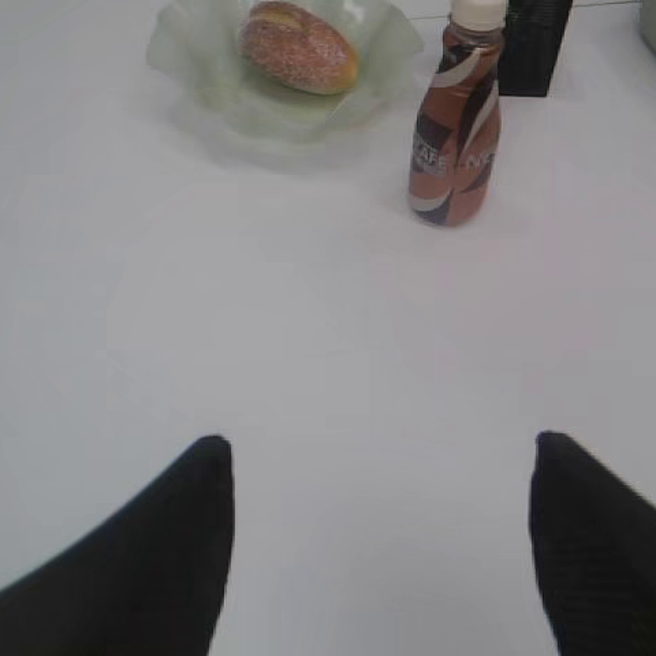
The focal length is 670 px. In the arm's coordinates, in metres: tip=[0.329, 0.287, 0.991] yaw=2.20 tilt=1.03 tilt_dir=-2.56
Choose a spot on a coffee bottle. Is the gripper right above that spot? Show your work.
Coffee bottle: pixel (458, 116)
Going straight down, the gripper lands: below the image
Gap right in the image ~ 0.063 m
Gap up in the image ~ 0.307 m
Image right, in the arm's axes = (cos(yaw), sin(yaw)) = (cos(2.20), sin(2.20)) = (-0.589, 0.808)
Image up, in the arm's axes = (-sin(yaw), cos(yaw)) = (-0.808, -0.589)
Move = gap right * image right + gap up * image up = 0.063 * (-0.589, 0.808) + 0.307 * (-0.808, -0.589) = (-0.285, -0.130) m
Goal = tip + move = (0.329, 0.287) + (-0.285, -0.130) = (0.044, 0.157) m
Length of the move = sqrt((-0.285)**2 + (-0.130)**2) = 0.313 m
Lined up (within 0.02 m)? 0.313 >= 0.02, so no
